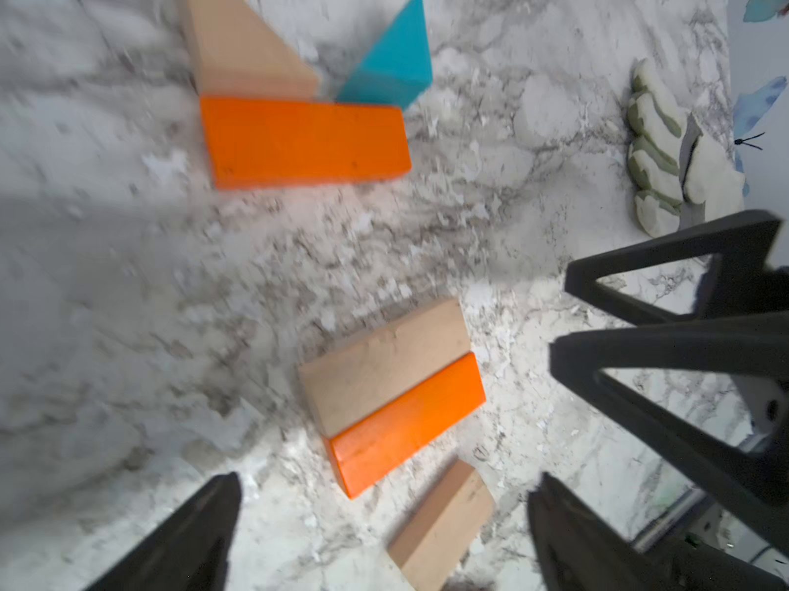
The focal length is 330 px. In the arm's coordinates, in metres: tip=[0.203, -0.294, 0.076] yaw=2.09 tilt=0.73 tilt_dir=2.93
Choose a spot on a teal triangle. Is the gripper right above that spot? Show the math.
Teal triangle: pixel (391, 77)
Where the gripper would land: (309, 429)
Offset right in the picture: about 0.025 m
Offset up in the picture: about 0.145 m
Picture right, in the arm's axes = (cos(yaw), sin(yaw)) = (cos(2.09), sin(2.09)) = (-0.496, 0.868)
Picture up, in the arm's axes = (-sin(yaw), cos(yaw)) = (-0.868, -0.496)
Move = offset right * picture right + offset up * picture up = 0.025 * (-0.496, 0.868) + 0.145 * (-0.868, -0.496) = (-0.138, -0.050) m
Target = tip + move = (0.203, -0.294) + (-0.138, -0.050) = (0.065, -0.344) m
Length of the move = sqrt((-0.138)^2 + (-0.050)^2) = 0.147 m
Lined up (within 0.02 m)? 0.147 >= 0.02, so no
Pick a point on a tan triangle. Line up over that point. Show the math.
Tan triangle: pixel (243, 60)
Where the gripper would land: (309, 429)
Offset right in the picture: about -0.033 m
Offset up in the picture: about 0.133 m
Picture right, in the arm's axes = (cos(yaw), sin(yaw)) = (cos(2.09), sin(2.09)) = (-0.496, 0.868)
Picture up, in the arm's axes = (-sin(yaw), cos(yaw)) = (-0.868, -0.496)
Move = offset right * picture right + offset up * picture up = -0.033 * (-0.496, 0.868) + 0.133 * (-0.868, -0.496) = (-0.099, -0.095) m
Target = tip + move = (0.203, -0.294) + (-0.099, -0.095) = (0.104, -0.389) m
Length of the move = sqrt((-0.099)^2 + (-0.095)^2) = 0.137 m
Lined up before the move (within 0.02 m)? 0.137 >= 0.02, so no
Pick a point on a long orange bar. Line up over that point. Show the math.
Long orange bar: pixel (275, 142)
Where the gripper would land: (309, 429)
Offset right in the picture: about -0.021 m
Offset up in the picture: about 0.111 m
Picture right, in the arm's axes = (cos(yaw), sin(yaw)) = (cos(2.09), sin(2.09)) = (-0.496, 0.868)
Picture up, in the arm's axes = (-sin(yaw), cos(yaw)) = (-0.868, -0.496)
Move = offset right * picture right + offset up * picture up = -0.021 * (-0.496, 0.868) + 0.111 * (-0.868, -0.496) = (-0.086, -0.073) m
Target = tip + move = (0.203, -0.294) + (-0.086, -0.073) = (0.117, -0.367) m
Length of the move = sqrt((-0.086)^2 + (-0.073)^2) = 0.113 m
Lined up before the move (within 0.02 m)? 0.113 >= 0.02, so no
